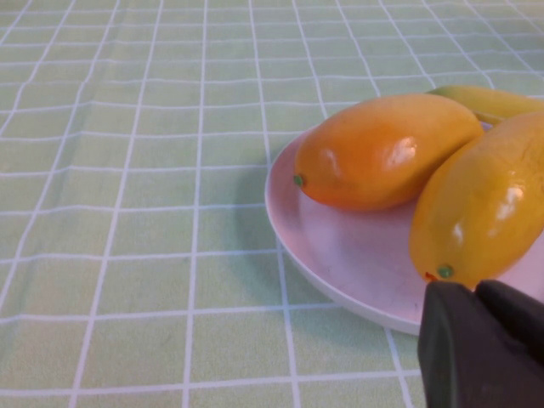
Suppose a half-photo thumbnail must include the mango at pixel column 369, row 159. Which half, left or right, should it show?
right
I want a half-size crop that excludes the mango. Which half do I discard, left or right?
right
